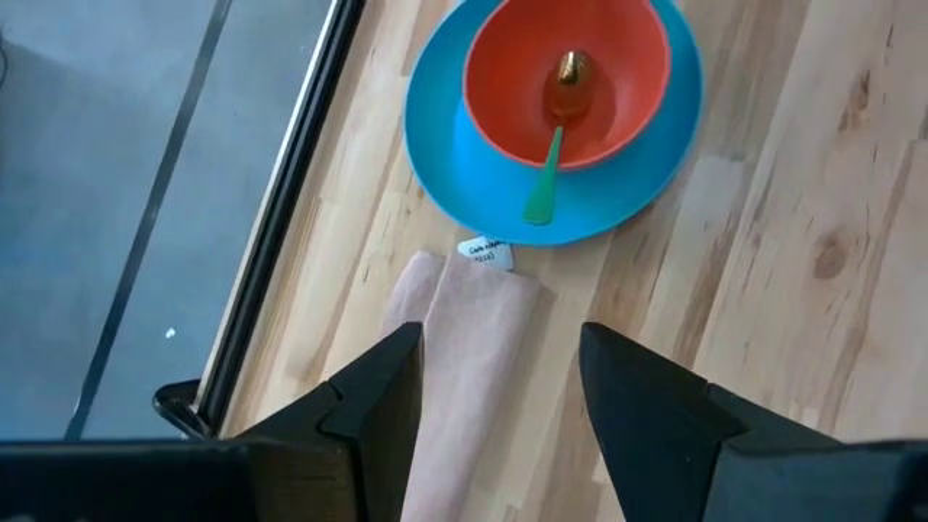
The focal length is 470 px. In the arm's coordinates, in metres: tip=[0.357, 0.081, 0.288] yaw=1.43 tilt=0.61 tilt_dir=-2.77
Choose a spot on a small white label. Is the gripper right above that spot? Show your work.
Small white label: at (487, 251)
Going straight down, the gripper lands at: (598, 345)
Error right in the image: about -0.091 m
Error up in the image: about 0.083 m
Image right, in the arm's axes = (cos(yaw), sin(yaw)) = (cos(1.43), sin(1.43)) = (0.140, 0.990)
Image up, in the arm's axes = (-sin(yaw), cos(yaw)) = (-0.990, 0.140)
Move = error right * image right + error up * image up = -0.091 * (0.140, 0.990) + 0.083 * (-0.990, 0.140) = (-0.095, -0.078) m
New position = tip + move = (0.357, 0.081) + (-0.095, -0.078) = (0.262, 0.003) m
Distance to move = sqrt((-0.095)^2 + (-0.078)^2) = 0.123 m
Lined up (within 0.02 m)? 0.123 >= 0.02, so no
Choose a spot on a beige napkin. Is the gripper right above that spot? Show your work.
Beige napkin: at (482, 305)
Going straight down, the gripper lands at: (598, 345)
Error right in the image: about -0.095 m
Error up in the image: about 0.035 m
Image right, in the arm's axes = (cos(yaw), sin(yaw)) = (cos(1.43), sin(1.43)) = (0.140, 0.990)
Image up, in the arm's axes = (-sin(yaw), cos(yaw)) = (-0.990, 0.140)
Move = error right * image right + error up * image up = -0.095 * (0.140, 0.990) + 0.035 * (-0.990, 0.140) = (-0.048, -0.089) m
New position = tip + move = (0.357, 0.081) + (-0.048, -0.089) = (0.309, -0.008) m
Distance to move = sqrt((-0.048)^2 + (-0.089)^2) = 0.101 m
Lined up (within 0.02 m)? 0.101 >= 0.02, so no
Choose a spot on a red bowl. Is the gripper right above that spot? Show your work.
Red bowl: at (532, 29)
Going straight down, the gripper lands at: (598, 345)
Error right in the image: about -0.035 m
Error up in the image: about 0.258 m
Image right, in the arm's axes = (cos(yaw), sin(yaw)) = (cos(1.43), sin(1.43)) = (0.140, 0.990)
Image up, in the arm's axes = (-sin(yaw), cos(yaw)) = (-0.990, 0.140)
Move = error right * image right + error up * image up = -0.035 * (0.140, 0.990) + 0.258 * (-0.990, 0.140) = (-0.260, 0.001) m
New position = tip + move = (0.357, 0.081) + (-0.260, 0.001) = (0.097, 0.082) m
Distance to move = sqrt((-0.260)^2 + 0.001^2) = 0.260 m
Lined up (within 0.02 m)? 0.260 >= 0.02, so no
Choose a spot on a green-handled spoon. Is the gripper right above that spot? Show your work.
Green-handled spoon: at (569, 84)
Going straight down, the gripper lands at: (598, 345)
Error right in the image: about -0.009 m
Error up in the image: about 0.215 m
Image right, in the arm's axes = (cos(yaw), sin(yaw)) = (cos(1.43), sin(1.43)) = (0.140, 0.990)
Image up, in the arm's axes = (-sin(yaw), cos(yaw)) = (-0.990, 0.140)
Move = error right * image right + error up * image up = -0.009 * (0.140, 0.990) + 0.215 * (-0.990, 0.140) = (-0.214, 0.021) m
New position = tip + move = (0.357, 0.081) + (-0.214, 0.021) = (0.143, 0.102) m
Distance to move = sqrt((-0.214)^2 + 0.021^2) = 0.215 m
Lined up (within 0.02 m)? 0.215 >= 0.02, so no
